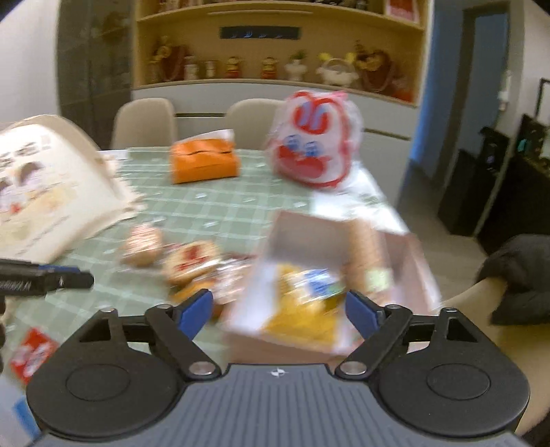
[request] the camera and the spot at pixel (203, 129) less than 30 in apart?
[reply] No.
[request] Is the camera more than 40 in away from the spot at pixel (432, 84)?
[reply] Yes.
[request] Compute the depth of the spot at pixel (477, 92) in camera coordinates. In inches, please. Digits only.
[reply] 66.4
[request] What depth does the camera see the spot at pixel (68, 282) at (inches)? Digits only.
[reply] 7.2
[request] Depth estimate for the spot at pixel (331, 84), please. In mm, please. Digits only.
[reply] 1227
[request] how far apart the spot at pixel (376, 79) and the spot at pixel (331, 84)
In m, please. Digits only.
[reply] 0.298
